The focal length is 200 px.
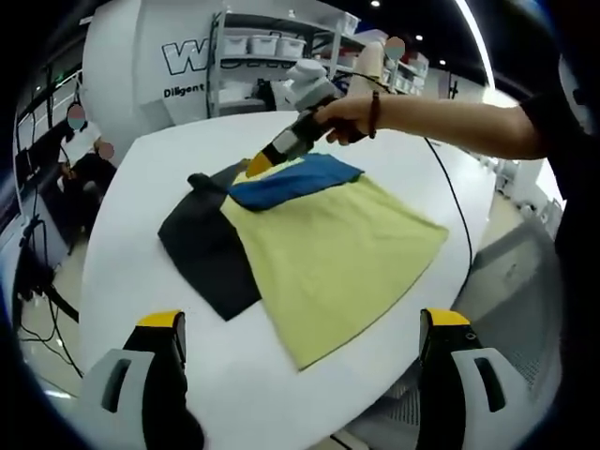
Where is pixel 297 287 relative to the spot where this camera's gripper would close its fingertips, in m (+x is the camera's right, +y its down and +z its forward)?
(-0.005, 0.022, 0.100)

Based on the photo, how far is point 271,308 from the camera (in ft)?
0.655

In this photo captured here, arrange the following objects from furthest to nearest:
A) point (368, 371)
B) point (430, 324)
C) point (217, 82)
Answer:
point (217, 82) → point (368, 371) → point (430, 324)

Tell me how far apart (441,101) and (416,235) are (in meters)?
0.234

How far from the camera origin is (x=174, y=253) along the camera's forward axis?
0.224m

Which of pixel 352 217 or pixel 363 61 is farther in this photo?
pixel 363 61

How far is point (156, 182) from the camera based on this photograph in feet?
1.209

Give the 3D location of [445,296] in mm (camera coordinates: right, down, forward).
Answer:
(210, 106, 227)

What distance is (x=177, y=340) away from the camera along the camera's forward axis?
0.230 ft

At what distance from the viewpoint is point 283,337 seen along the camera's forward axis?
0.580ft

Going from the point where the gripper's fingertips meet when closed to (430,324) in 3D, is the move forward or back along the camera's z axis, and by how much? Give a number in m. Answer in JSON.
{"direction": "back", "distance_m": 0.045}

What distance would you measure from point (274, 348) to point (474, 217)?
59.7cm

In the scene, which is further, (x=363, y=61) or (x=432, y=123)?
(x=363, y=61)

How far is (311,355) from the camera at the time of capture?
165 mm

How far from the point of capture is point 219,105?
163.4 cm

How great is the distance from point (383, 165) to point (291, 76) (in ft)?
1.414

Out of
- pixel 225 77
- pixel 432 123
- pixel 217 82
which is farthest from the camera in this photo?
pixel 225 77

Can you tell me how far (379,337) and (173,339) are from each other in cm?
20.0

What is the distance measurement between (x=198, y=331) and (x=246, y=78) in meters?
2.906

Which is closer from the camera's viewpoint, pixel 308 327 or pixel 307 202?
pixel 308 327

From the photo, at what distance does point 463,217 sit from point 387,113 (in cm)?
38.1

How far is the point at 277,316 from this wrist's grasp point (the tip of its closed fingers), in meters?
0.088

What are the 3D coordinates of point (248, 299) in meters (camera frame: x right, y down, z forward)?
(-0.061, 0.082, 0.204)

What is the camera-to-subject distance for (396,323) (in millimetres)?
198

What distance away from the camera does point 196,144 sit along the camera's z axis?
1.829 ft

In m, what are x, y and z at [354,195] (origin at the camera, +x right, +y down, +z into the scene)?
(0.103, -0.060, 0.394)

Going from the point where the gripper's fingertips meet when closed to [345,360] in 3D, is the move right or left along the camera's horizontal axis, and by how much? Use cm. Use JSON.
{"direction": "right", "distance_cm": 4.4}
